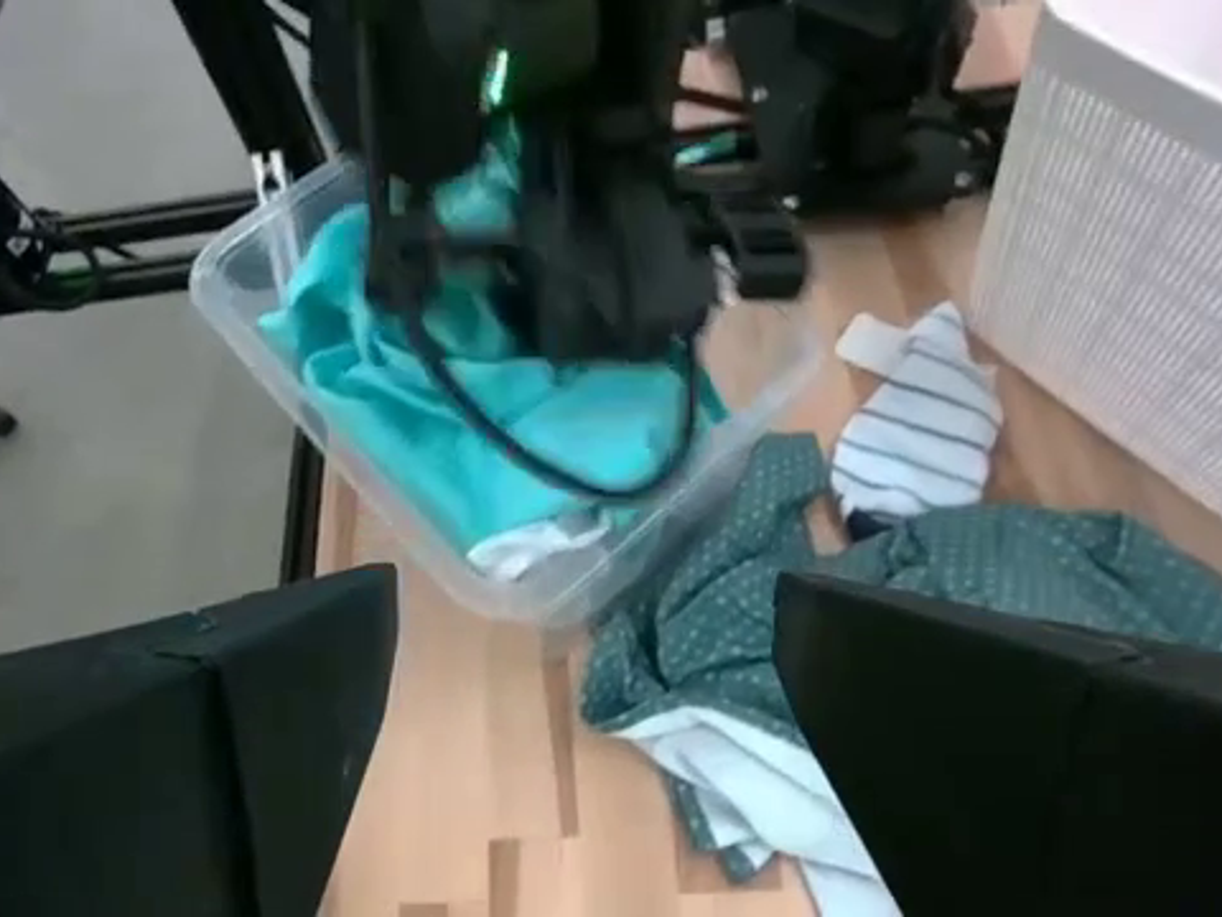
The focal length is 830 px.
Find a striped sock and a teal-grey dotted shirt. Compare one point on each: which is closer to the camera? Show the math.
Striped sock: pixel (915, 434), depth ≈ 44.9 cm
Teal-grey dotted shirt: pixel (1017, 574), depth ≈ 37.4 cm
Comparison: 37.4 < 44.9
Answer: teal-grey dotted shirt
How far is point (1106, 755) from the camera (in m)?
0.06
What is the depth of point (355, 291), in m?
0.35
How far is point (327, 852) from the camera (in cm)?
8.4
